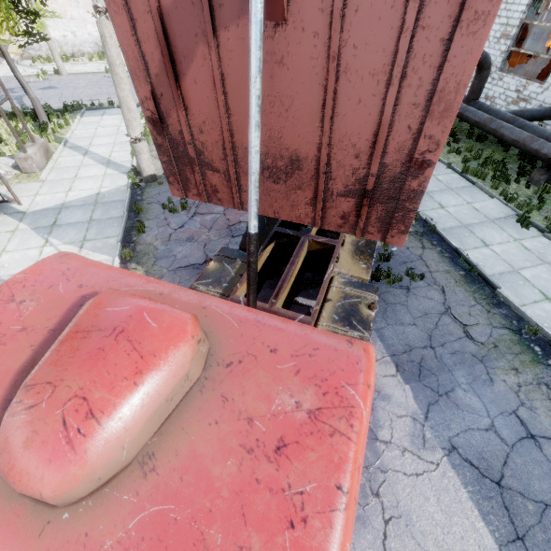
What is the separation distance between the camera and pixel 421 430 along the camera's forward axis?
501 cm

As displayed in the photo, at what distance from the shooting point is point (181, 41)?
8.63 ft

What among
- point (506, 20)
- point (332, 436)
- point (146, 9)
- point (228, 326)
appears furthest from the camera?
point (506, 20)

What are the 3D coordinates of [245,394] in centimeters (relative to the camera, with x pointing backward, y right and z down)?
(-166, -16, 65)

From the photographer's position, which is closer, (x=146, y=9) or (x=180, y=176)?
(x=146, y=9)

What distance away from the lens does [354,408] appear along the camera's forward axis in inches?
63.1

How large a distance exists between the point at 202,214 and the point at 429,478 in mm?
8320

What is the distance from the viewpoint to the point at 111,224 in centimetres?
906

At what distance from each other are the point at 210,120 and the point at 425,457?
224 inches

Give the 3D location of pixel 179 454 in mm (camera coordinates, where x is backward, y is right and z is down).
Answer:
(-1470, -460, 862)

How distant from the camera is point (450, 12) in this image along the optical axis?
6.20 feet

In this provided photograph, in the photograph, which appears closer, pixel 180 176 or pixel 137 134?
pixel 180 176

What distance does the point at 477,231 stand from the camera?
878 cm

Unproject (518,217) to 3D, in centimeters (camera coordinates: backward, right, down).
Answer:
(-892, 744, -178)

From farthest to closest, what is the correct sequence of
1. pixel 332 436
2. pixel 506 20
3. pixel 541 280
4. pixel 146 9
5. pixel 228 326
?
pixel 506 20, pixel 541 280, pixel 146 9, pixel 228 326, pixel 332 436

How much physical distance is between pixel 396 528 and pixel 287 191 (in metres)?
4.77

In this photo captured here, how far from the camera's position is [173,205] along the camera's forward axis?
9.16 meters

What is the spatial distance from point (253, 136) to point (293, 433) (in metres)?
2.24

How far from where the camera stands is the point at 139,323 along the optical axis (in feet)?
5.45

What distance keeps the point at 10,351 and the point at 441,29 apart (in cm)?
346

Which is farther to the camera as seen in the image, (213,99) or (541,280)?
(541,280)

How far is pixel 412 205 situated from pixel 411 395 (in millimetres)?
3956

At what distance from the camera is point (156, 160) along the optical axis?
12058 millimetres
